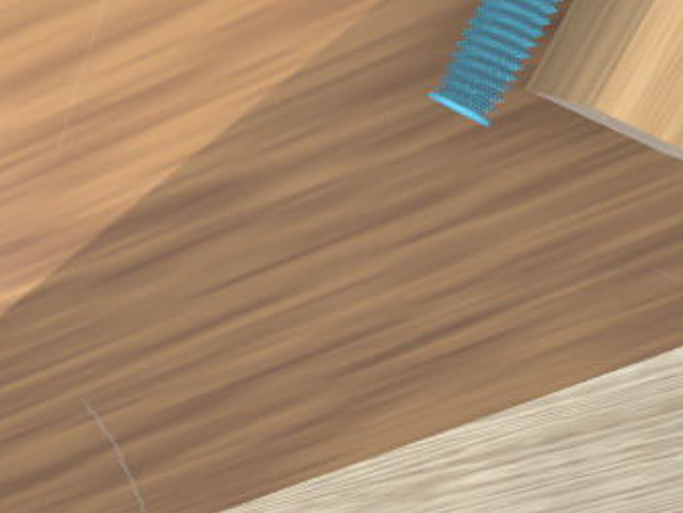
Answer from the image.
Which is the far one, the spot at (466, 35) or the spot at (437, 345)?
Answer:
The spot at (437, 345)
Kindly provide the distance between the spot at (64, 97) and the spot at (573, 117).
Answer:
4.9 inches
Roughly how far is the spot at (91, 173) from the spot at (364, 234) in the actual scene?
Answer:
2.8 inches
What's the z-distance of the spot at (185, 132) from the camera?
Answer:
7.3 inches
